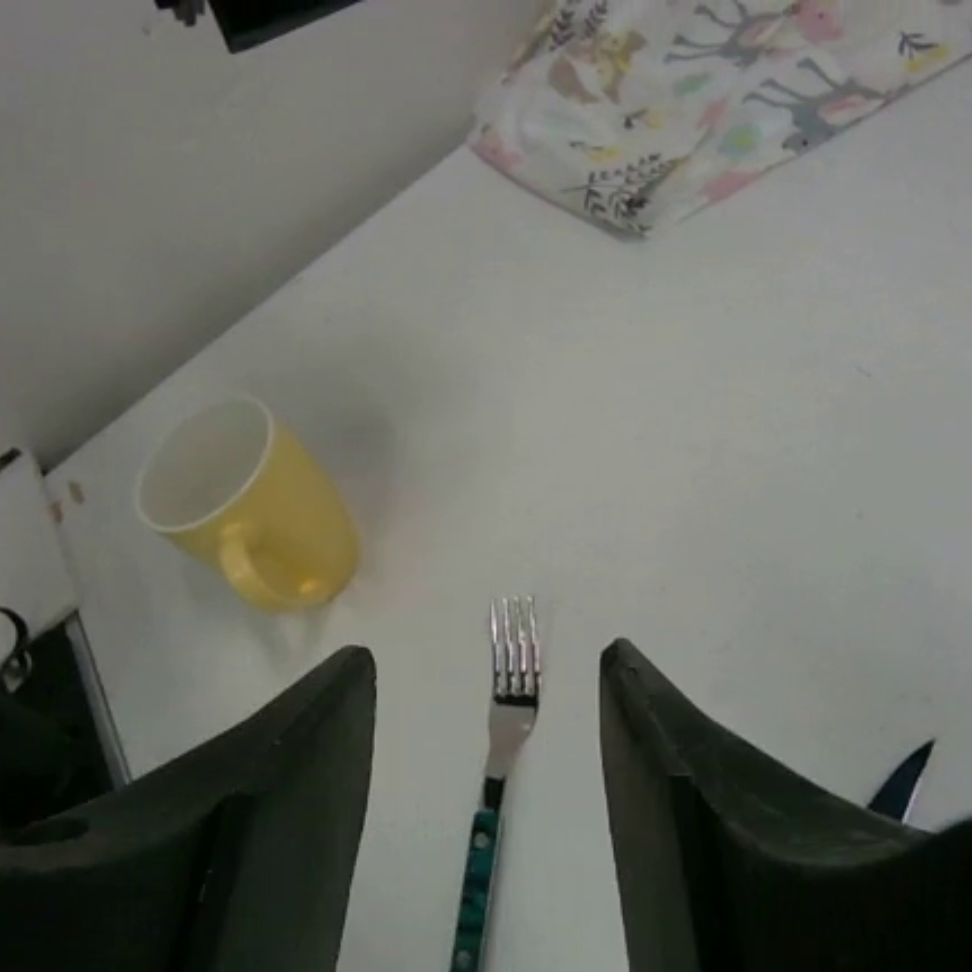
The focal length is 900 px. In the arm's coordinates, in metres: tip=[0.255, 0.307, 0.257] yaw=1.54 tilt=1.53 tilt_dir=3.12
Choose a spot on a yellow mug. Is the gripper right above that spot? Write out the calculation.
Yellow mug: at (283, 551)
Going straight down, the gripper lands at: (741, 959)
Error right in the image ≈ -0.183 m
Error up in the image ≈ 0.191 m
Image right, in the arm's axes = (cos(yaw), sin(yaw)) = (cos(1.54), sin(1.54)) = (0.031, 1.000)
Image up, in the arm's axes = (-sin(yaw), cos(yaw)) = (-1.000, 0.031)
Move = error right × image right + error up × image up = -0.183 × (0.031, 1.000) + 0.191 × (-1.000, 0.031) = (-0.197, -0.177) m
Goal = tip + move = (0.255, 0.307) + (-0.197, -0.177) = (0.058, 0.130) m
Length of the move = √((-0.197)² + (-0.177)²) = 0.265 m
Lined up (within 0.02 m)? 0.265 ≥ 0.02, so no
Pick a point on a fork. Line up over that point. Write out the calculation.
Fork: at (515, 619)
Going straight down, the gripper lands at: (741, 959)
Error right in the image ≈ -0.082 m
Error up in the image ≈ 0.160 m
Image right, in the arm's axes = (cos(yaw), sin(yaw)) = (cos(1.54), sin(1.54)) = (0.031, 1.000)
Image up, in the arm's axes = (-sin(yaw), cos(yaw)) = (-1.000, 0.031)
Move = error right × image right + error up × image up = -0.082 × (0.031, 1.000) + 0.160 × (-1.000, 0.031) = (-0.163, -0.077) m
Goal = tip + move = (0.255, 0.307) + (-0.163, -0.077) = (0.092, 0.230) m
Length of the move = √((-0.163)² + (-0.077)²) = 0.180 m
Lined up to begin with (within 0.02 m)? 0.180 ≥ 0.02, so no
